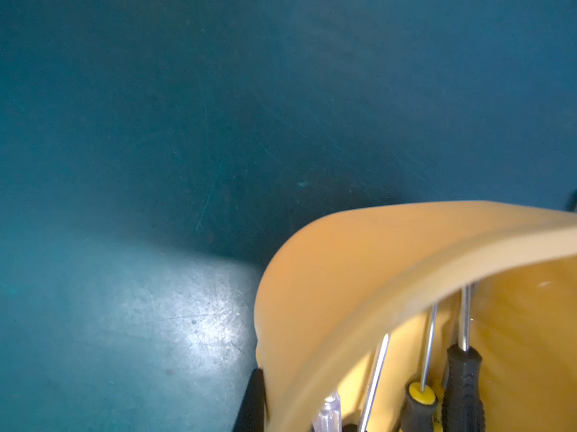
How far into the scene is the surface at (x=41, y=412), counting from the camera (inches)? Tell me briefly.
Somewhere near 4.8 inches.
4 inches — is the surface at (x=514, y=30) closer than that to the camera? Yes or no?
No
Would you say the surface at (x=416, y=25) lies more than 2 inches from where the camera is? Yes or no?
Yes
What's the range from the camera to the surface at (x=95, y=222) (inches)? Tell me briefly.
4.2 inches.
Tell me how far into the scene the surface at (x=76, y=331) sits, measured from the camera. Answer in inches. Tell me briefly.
Estimated at 4.5 inches.
